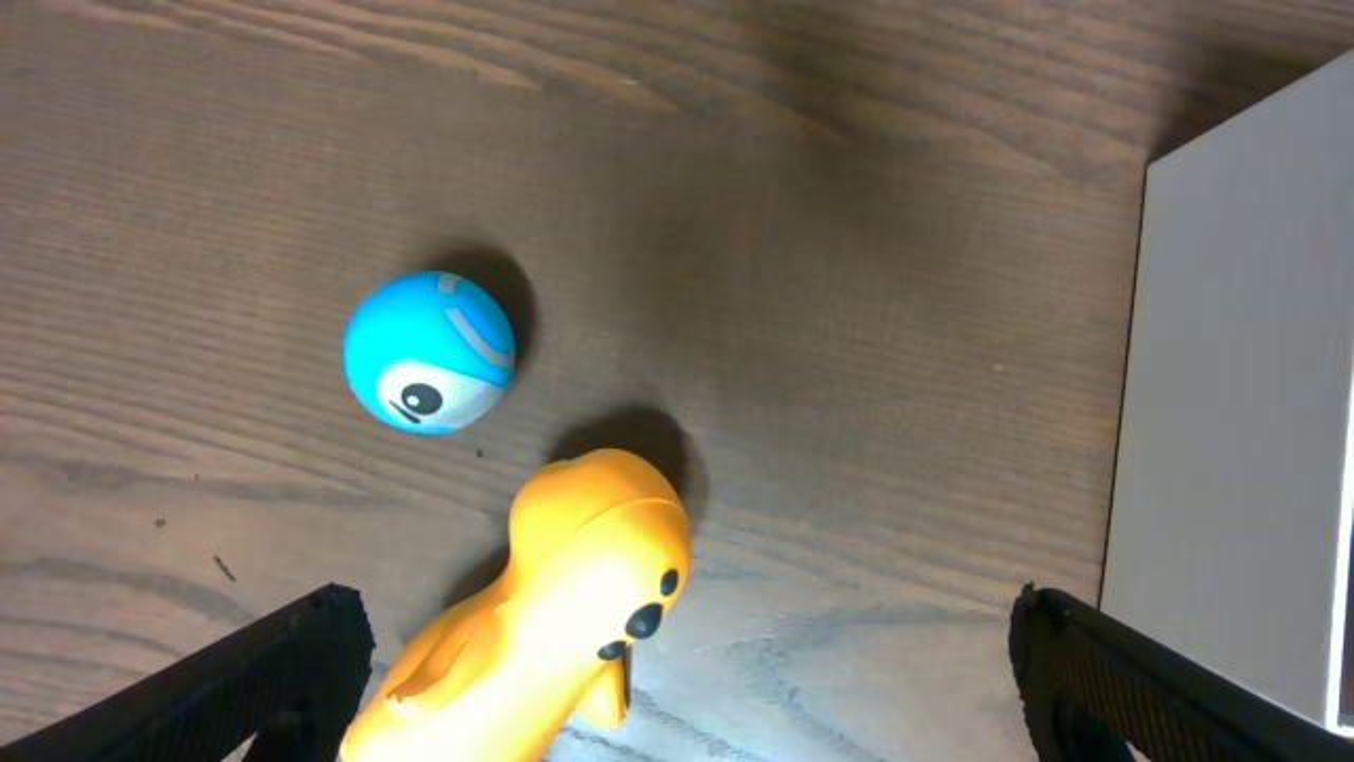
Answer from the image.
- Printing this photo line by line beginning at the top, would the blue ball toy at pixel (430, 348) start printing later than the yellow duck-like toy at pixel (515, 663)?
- No
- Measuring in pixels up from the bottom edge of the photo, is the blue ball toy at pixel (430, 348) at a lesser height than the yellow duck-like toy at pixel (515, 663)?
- No
